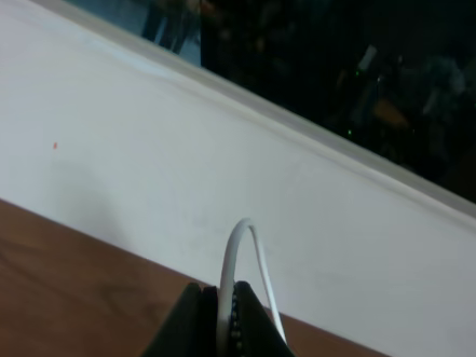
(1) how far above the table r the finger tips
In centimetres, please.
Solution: About 48.0 centimeters
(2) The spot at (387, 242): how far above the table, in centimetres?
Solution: About 27.0 centimeters
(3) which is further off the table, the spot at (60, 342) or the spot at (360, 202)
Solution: The spot at (360, 202)
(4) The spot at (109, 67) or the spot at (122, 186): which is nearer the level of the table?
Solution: The spot at (122, 186)
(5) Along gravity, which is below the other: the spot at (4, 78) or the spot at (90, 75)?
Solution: The spot at (4, 78)
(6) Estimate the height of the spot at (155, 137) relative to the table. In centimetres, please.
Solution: About 27.0 centimeters
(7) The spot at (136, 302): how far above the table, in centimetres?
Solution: About 0.0 centimeters
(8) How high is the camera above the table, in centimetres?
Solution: About 55.6 centimeters
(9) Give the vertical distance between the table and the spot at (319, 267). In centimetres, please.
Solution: About 16.1 centimeters
